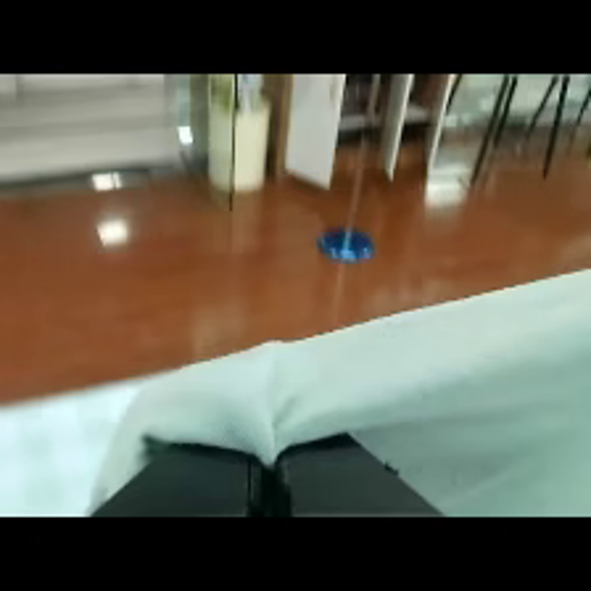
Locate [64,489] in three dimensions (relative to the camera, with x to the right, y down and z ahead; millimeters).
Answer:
(-247, 216, 743)

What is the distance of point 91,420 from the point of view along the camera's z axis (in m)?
0.830

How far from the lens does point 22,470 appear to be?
0.759m

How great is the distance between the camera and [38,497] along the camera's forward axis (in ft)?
2.396

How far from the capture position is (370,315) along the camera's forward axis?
2.156 meters

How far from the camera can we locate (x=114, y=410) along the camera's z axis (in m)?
0.848

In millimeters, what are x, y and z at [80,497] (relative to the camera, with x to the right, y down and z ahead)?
(-226, 222, 734)

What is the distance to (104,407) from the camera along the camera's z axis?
85.1 cm

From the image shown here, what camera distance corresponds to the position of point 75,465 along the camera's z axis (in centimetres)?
77.1

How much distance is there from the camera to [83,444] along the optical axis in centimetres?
79.8

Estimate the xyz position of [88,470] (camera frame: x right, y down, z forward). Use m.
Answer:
(-0.226, 0.200, 0.766)

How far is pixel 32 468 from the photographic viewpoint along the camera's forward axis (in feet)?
2.501
